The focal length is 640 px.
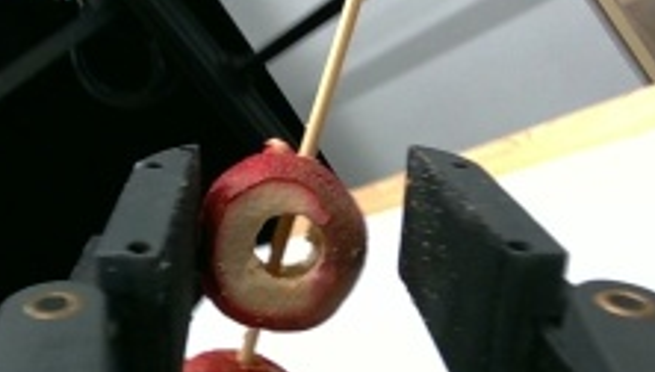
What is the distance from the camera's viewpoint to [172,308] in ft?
0.25

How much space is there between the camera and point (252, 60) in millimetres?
1586

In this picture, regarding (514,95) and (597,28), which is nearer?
(597,28)

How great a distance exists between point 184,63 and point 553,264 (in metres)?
1.56

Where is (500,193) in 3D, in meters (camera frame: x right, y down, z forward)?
(0.023, 0.001, 0.091)

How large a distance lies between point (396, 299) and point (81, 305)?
0.36m

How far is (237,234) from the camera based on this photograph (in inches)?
4.05

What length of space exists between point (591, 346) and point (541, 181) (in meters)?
0.36

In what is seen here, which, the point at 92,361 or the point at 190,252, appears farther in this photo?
the point at 190,252

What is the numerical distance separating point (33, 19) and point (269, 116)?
2.031 ft

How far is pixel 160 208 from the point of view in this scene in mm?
84

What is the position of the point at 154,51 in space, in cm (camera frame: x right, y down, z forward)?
(-44.3, -34.3, 158.9)

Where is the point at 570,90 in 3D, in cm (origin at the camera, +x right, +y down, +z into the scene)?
(56.0, -22.5, 156.0)

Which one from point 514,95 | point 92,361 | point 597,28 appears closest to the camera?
point 92,361

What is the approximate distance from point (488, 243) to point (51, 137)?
1464 mm

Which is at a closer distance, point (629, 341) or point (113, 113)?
point (629, 341)

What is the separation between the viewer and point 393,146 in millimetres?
1858

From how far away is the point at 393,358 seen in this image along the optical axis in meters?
0.36

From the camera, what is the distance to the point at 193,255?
95 millimetres

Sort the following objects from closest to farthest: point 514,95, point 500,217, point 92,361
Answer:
point 92,361, point 500,217, point 514,95

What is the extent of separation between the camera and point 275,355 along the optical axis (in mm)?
458

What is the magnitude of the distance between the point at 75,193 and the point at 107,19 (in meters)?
0.44

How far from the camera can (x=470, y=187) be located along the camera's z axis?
0.304 ft
